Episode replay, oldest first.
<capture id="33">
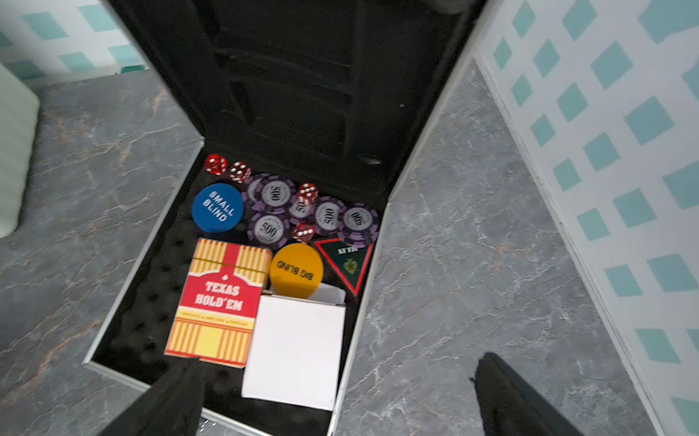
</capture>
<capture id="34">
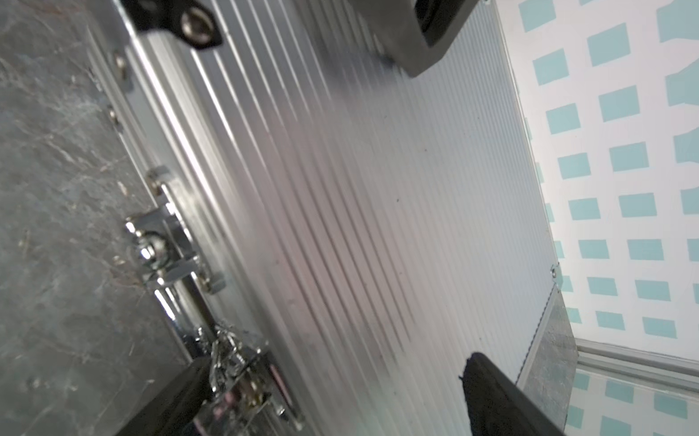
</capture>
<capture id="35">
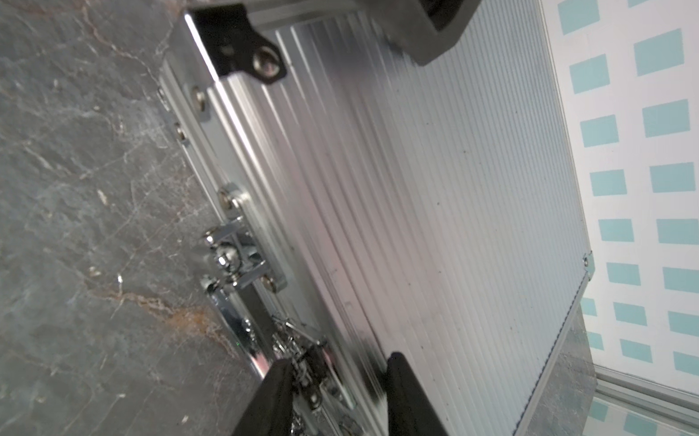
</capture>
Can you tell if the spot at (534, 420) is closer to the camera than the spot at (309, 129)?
no
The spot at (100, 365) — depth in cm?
10.2 cm
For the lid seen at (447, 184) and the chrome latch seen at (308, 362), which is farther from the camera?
the lid
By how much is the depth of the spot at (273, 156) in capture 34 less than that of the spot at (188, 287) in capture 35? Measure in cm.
3.9 cm
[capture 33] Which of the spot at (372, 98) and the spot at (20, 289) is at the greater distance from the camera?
the spot at (20, 289)
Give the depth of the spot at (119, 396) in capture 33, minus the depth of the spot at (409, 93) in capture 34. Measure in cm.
12.7 cm
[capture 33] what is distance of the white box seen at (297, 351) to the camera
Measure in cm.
24.2 cm
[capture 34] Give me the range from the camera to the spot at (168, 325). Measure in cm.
11.3 cm
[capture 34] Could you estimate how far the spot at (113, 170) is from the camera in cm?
10.4 cm
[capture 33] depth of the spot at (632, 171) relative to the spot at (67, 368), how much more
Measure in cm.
4.4 cm
